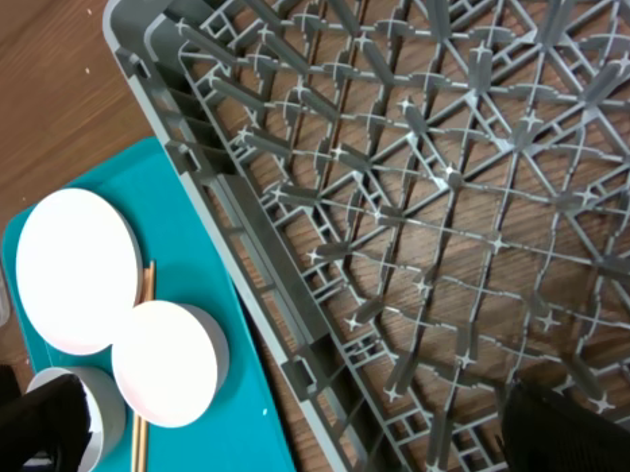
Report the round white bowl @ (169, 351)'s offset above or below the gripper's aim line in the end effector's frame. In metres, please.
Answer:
Down 0.217 metres
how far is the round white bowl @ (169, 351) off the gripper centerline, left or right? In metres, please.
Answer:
Left 0.127 metres
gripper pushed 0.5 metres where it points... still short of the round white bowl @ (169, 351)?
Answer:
Nope
